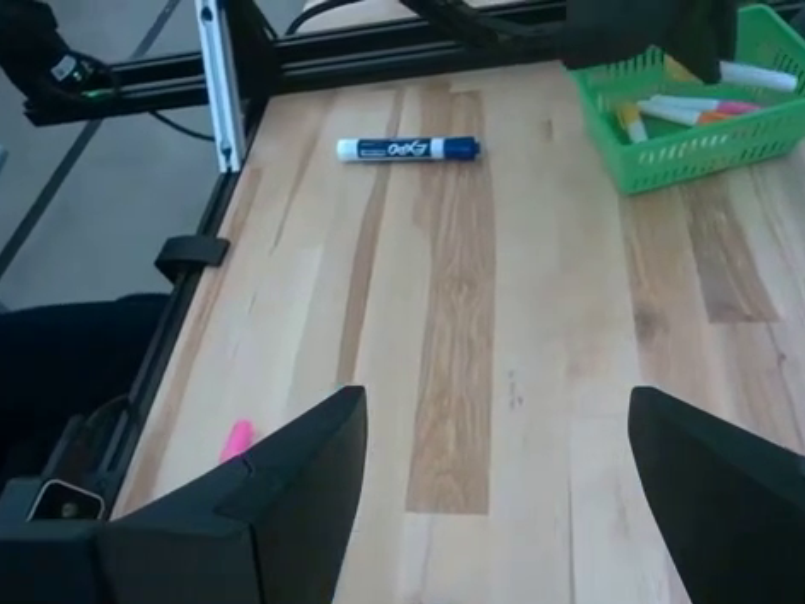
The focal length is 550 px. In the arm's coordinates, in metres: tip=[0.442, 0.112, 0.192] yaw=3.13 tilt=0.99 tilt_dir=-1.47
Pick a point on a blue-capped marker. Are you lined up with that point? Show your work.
Blue-capped marker: at (408, 149)
Spot straight below the gripper: (532, 581)
Error right in the image: about -0.072 m
Error up in the image: about 0.317 m
Image right, in the arm's axes = (cos(yaw), sin(yaw)) = (cos(3.13), sin(3.13)) = (-1.000, 0.012)
Image up, in the arm's axes = (-sin(yaw), cos(yaw)) = (-0.012, -1.000)
Move = error right * image right + error up * image up = -0.072 * (-1.000, 0.012) + 0.317 * (-0.012, -1.000) = (0.068, -0.318) m
New position = tip + move = (0.442, 0.112) + (0.068, -0.318) = (0.510, -0.206) m
Distance to move = sqrt(0.068^2 + (-0.318)^2) = 0.325 m
Lined up (within 0.02 m)? 0.325 >= 0.02, so no
